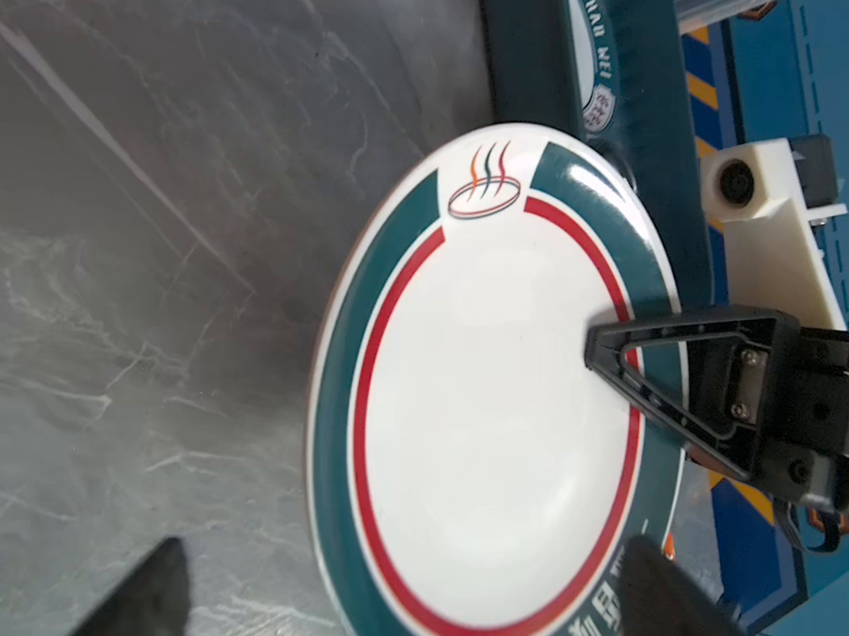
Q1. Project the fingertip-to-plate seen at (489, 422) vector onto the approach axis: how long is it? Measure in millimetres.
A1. 86

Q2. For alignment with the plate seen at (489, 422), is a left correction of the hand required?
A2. no

